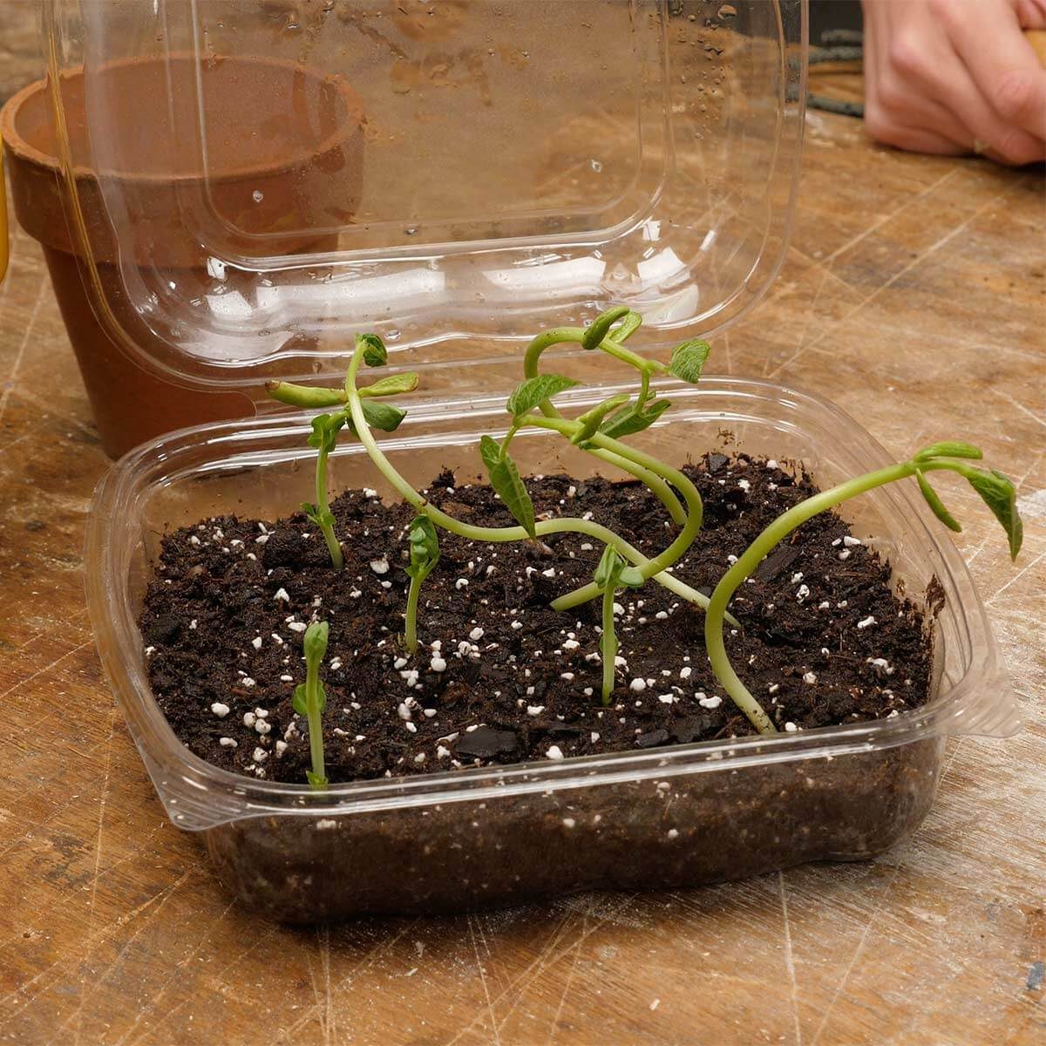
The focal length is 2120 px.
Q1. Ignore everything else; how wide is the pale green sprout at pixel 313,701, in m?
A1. 0.007 m

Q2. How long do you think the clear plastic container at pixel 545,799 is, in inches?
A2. 7.3 in

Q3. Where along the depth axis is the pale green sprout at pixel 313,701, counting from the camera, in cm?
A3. 42.4 cm

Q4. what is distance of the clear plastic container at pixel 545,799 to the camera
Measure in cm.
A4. 42.6 cm

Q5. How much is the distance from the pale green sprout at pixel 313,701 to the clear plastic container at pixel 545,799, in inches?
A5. 2.0 in

